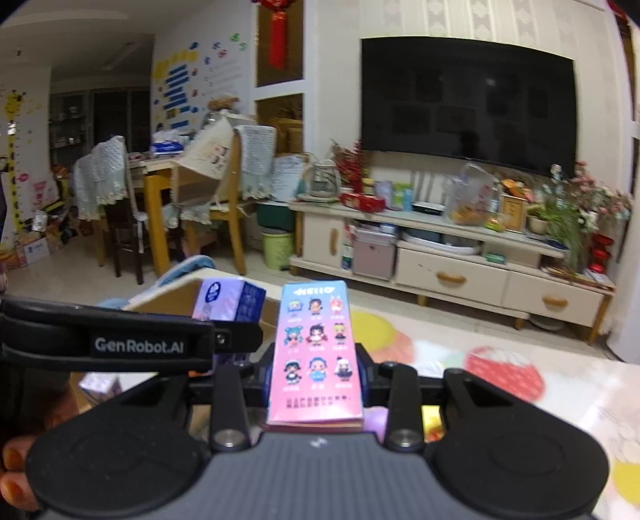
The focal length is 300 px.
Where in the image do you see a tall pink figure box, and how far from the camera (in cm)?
(316, 352), 10.4 cm

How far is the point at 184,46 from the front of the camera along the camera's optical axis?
5.696ft

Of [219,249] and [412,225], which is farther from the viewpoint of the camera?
[219,249]

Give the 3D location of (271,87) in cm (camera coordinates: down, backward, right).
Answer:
(-119.4, -154.9, -29.4)

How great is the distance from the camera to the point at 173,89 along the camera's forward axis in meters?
1.952

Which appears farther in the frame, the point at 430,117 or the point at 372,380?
the point at 430,117

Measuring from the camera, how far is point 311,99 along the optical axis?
1.471 meters

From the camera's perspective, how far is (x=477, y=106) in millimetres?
1071

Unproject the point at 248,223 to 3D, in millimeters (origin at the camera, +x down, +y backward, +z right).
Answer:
(-379, -1898, -468)

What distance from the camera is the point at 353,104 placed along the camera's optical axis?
1.388 m

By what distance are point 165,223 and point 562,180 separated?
207.3 cm

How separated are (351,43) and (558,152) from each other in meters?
1.208

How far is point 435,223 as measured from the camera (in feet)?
3.883

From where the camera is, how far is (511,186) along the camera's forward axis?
114.2cm

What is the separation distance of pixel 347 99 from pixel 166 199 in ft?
3.843

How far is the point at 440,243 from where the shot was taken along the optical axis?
3.946 feet

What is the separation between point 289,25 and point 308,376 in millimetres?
2028

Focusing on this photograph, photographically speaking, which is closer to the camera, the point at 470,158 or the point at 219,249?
the point at 470,158
